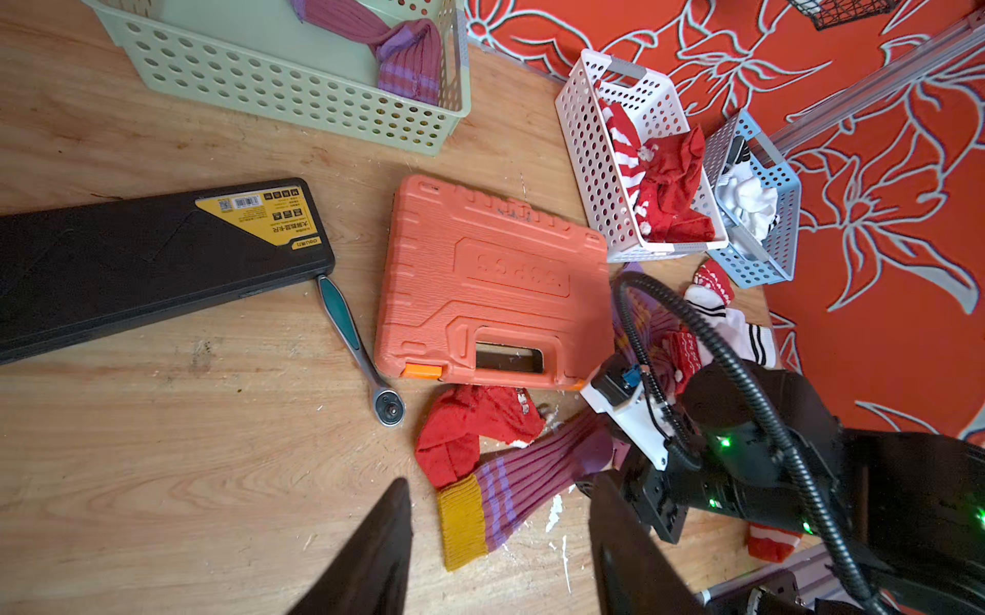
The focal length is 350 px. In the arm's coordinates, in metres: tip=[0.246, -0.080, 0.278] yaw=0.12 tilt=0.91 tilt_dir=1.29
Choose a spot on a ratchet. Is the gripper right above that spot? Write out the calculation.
Ratchet: pixel (357, 342)
Going straight down, the gripper lands at: (368, 449)
Offset right in the image ≈ -0.021 m
Offset up in the image ≈ 0.088 m
Image right, in the arm's axes = (cos(yaw), sin(yaw)) = (cos(0.12), sin(0.12)) = (0.993, 0.120)
Image up, in the arm's axes = (-sin(yaw), cos(yaw)) = (-0.120, 0.993)
Move = offset right × image right + offset up × image up = -0.021 × (0.993, 0.120) + 0.088 × (-0.120, 0.993) = (-0.031, 0.085) m
Goal = tip + move = (0.246, -0.080) + (-0.031, 0.085) = (0.215, 0.005) m
Length of the move = √((-0.031)² + 0.085²) = 0.090 m
Lined up (within 0.02 m)? 0.090 ≥ 0.02, so no
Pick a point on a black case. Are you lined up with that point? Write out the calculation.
Black case: pixel (150, 254)
Going straight down, the gripper lands at: (368, 449)
Offset right in the image ≈ -0.176 m
Offset up in the image ≈ 0.132 m
Image right, in the arm's axes = (cos(yaw), sin(yaw)) = (cos(0.12), sin(0.12)) = (0.993, 0.120)
Image up, in the arm's axes = (-sin(yaw), cos(yaw)) = (-0.120, 0.993)
Move = offset right × image right + offset up × image up = -0.176 × (0.993, 0.120) + 0.132 × (-0.120, 0.993) = (-0.191, 0.110) m
Goal = tip + move = (0.246, -0.080) + (-0.191, 0.110) = (0.055, 0.030) m
Length of the move = √((-0.191)² + 0.110²) = 0.220 m
Lined up (within 0.02 m)? 0.220 ≥ 0.02, so no
